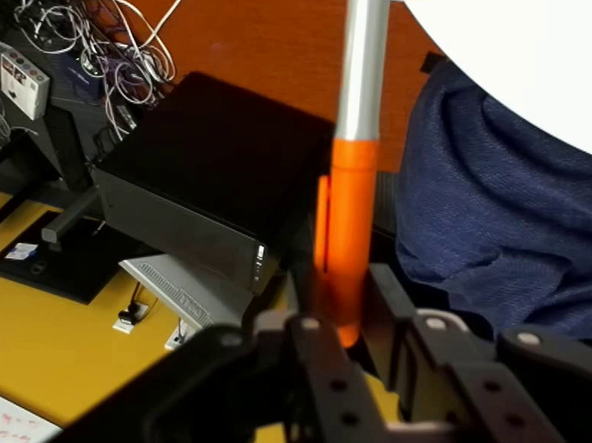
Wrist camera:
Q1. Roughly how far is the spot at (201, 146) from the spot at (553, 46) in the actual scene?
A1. 1.05 m

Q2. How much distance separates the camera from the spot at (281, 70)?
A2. 1.44 m

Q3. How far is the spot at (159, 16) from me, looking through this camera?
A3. 1.51 m

